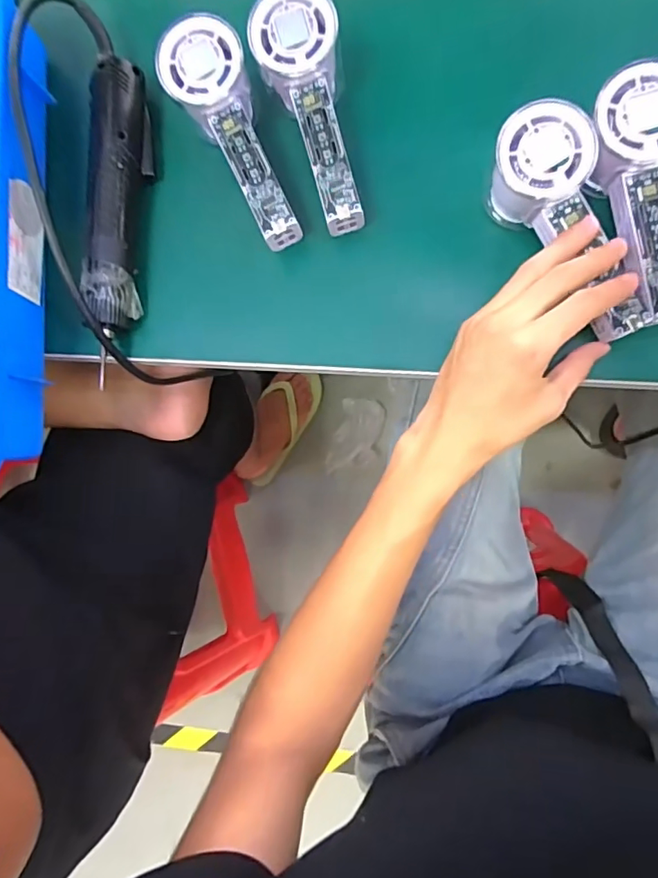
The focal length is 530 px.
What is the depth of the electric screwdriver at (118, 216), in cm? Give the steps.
Edge pixels: (126, 60), (111, 343)
True size across the view ~ 20.8 cm
Apparent size = sqrt((126 - 111)**2 + (343 - 60)**2) = 283 px
Distance from the camera = focal length * true size / apparent size = 530 * 20.8 / 283 = 39.0 cm
